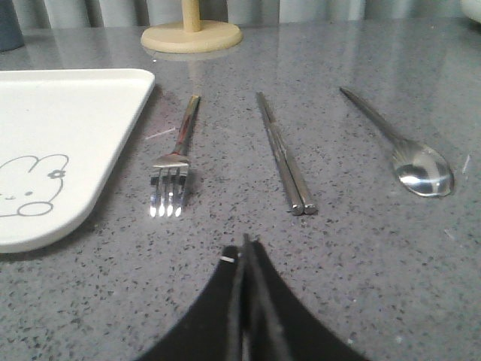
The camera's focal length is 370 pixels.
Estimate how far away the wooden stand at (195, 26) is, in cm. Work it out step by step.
True size: about 13.3 cm
Edges: (152, 26), (237, 26)
Size in pixels = 237 - 152 = 85 px
Depth = focal length * true size / size in pixels = 370 * 13.3 / 85 = 57.9 cm
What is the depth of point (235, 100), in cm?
36.4
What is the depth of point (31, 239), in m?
0.186
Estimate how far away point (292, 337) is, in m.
0.067
